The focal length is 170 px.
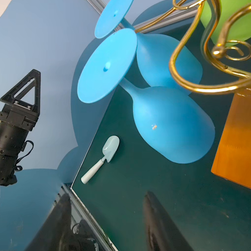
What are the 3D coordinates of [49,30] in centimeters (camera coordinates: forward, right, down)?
(58.3, -29.8, -34.8)

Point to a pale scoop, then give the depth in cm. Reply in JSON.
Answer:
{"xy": [107, 156], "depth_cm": 60.5}

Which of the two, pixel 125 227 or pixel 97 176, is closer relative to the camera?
pixel 125 227

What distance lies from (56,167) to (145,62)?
2.066ft

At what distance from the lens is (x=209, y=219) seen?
1.197 feet

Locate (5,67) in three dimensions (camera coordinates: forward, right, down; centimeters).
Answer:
(51.6, -42.3, -19.1)

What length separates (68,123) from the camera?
709 millimetres

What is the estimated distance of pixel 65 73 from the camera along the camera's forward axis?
2.162ft

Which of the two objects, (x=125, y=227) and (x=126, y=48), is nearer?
(x=126, y=48)

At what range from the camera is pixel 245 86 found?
3.32 inches

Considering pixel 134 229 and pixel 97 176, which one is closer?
pixel 134 229

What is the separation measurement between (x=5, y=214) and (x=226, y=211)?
2.349 ft

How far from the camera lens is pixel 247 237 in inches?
12.81

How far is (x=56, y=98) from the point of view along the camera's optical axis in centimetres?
65.3

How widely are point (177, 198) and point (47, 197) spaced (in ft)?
1.845

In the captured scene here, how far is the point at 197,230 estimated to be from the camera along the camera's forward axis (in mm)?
372

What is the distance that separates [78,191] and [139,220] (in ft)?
0.972

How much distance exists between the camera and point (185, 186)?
41.5 centimetres
